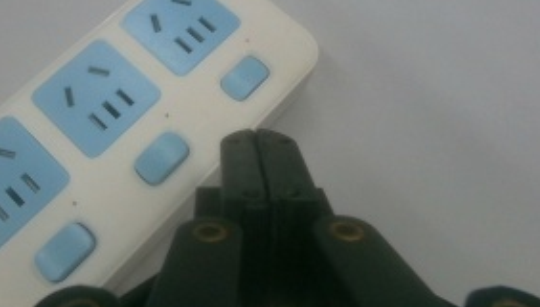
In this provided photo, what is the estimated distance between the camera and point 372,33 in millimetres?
200

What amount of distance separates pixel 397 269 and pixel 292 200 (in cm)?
2.4

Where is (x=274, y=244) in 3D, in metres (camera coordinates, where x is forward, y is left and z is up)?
(0.083, -0.001, -0.018)

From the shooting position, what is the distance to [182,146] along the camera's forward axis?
0.455 feet

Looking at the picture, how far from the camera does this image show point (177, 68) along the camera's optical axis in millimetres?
148

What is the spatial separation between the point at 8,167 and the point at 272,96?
9.4cm

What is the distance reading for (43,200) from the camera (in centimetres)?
12.7

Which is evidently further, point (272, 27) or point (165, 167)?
point (272, 27)

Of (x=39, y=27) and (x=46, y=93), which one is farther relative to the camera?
(x=39, y=27)

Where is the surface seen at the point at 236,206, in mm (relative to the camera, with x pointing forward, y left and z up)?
(83, 7, -10)

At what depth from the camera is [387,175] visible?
0.596 ft

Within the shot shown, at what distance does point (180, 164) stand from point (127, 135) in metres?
0.02

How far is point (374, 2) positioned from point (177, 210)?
0.14 meters

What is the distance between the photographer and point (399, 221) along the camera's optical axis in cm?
17.7

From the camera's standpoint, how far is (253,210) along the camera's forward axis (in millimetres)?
82

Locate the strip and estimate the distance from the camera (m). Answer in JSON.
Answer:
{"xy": [90, 144], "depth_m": 0.134}

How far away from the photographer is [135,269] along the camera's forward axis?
0.15 metres

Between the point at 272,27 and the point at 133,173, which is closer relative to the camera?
the point at 133,173
